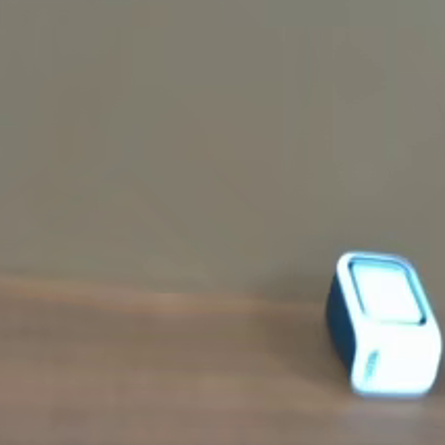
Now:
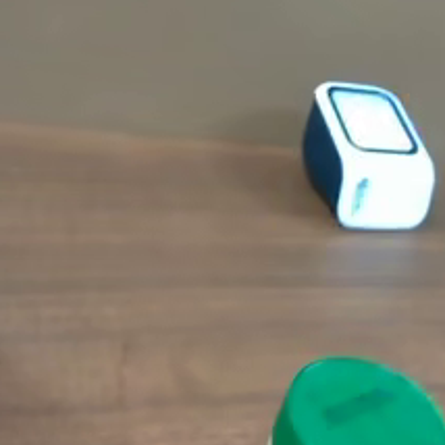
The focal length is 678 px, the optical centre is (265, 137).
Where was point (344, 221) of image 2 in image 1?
[358, 388]
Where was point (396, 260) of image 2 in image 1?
[405, 429]
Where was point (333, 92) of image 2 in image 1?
[353, 263]
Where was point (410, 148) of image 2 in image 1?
[420, 319]
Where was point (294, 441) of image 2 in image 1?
out of view
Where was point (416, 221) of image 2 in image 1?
[424, 389]
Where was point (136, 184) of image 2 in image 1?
[176, 344]
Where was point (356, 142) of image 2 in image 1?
[370, 314]
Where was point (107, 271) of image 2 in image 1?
[145, 434]
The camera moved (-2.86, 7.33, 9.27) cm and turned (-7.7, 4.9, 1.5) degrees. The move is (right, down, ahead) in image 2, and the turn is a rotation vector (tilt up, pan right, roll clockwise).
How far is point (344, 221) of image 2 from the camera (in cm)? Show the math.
Same point in image 1: (358, 388)
Lens distortion: small
Corrected for the turn = (358, 388) rotated by (7.7, -4.9, -1.5) degrees = (302, 285)
Disparity in y = 285 − 221 = 64 px
Pixels from centre = 285 − 137 = 148 px
Depth = (focal length × move down − pixels from centre × move ahead) ÷ disparity = (678 × 7.33 − 148 × 9.27) ÷ 64 = (4969.74 − 1371.96) ÷ 64 = 3597.78 ÷ 64 = 56.2 cm
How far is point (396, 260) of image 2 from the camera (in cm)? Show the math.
Same point in image 1: (405, 429)
Lens distortion: small
Corrected for the turn = (405, 429) rotated by (7.7, -4.9, -1.5) degrees = (346, 320)
Disparity in y = 320 − 260 = 60 px
Pixels from centre = 320 − 137 = 183 px
Depth = (focal length × move down − pixels from centre × move ahead) ÷ disparity = (678 × 7.33 − 183 × 9.27) ÷ 60 = (4969.74 − 1696.41) ÷ 60 = 3273.33 ÷ 60 = 54.6 cm
